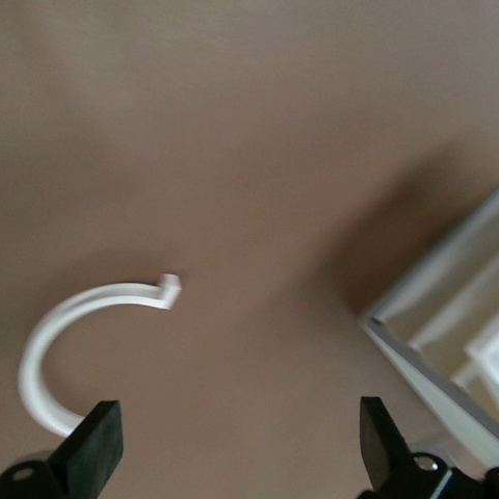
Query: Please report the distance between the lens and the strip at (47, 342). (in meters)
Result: 0.350 m
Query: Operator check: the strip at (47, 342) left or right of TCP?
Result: left
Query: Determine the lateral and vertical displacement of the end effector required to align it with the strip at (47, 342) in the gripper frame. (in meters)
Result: 0.183 m to the left and 0.031 m down
